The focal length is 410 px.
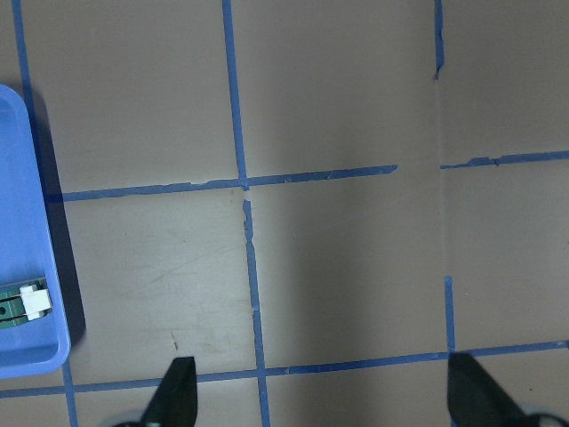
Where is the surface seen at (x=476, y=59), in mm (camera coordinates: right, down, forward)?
(221, -180, 480)

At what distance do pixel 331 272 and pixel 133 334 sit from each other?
25.5cm

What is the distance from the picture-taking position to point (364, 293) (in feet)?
1.67

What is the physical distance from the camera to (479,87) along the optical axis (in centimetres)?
48.4

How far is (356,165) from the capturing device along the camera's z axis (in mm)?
490

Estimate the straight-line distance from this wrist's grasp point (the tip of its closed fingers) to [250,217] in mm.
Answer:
343

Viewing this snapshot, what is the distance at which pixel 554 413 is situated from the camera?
0.53 meters

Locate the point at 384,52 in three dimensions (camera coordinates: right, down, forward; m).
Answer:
(0.111, -0.185, 0.477)

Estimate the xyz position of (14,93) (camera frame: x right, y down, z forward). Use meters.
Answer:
(-0.299, -0.130, 0.447)

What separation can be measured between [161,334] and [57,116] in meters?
0.29

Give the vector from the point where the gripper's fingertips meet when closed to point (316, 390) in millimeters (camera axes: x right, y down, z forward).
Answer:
(24, 166, 360)

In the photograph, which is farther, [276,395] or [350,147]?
[276,395]

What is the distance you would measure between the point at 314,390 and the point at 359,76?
388 mm

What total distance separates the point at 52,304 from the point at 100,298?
5.4cm

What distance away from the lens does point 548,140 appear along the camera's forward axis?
49.2 cm

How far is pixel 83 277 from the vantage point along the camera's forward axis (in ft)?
1.64

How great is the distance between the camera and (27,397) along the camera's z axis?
1.686ft

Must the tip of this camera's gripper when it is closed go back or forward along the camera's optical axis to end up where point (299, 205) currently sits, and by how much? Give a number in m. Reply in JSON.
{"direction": "forward", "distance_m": 0.334}

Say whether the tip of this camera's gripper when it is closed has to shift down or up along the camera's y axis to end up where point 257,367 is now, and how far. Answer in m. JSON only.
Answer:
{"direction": "down", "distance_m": 0.136}

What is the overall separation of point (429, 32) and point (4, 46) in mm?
489

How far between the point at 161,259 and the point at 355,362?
0.895 ft

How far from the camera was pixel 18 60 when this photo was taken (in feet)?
1.54

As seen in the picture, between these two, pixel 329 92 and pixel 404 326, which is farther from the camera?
pixel 404 326

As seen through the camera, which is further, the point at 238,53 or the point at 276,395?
the point at 276,395

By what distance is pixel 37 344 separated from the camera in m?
0.51
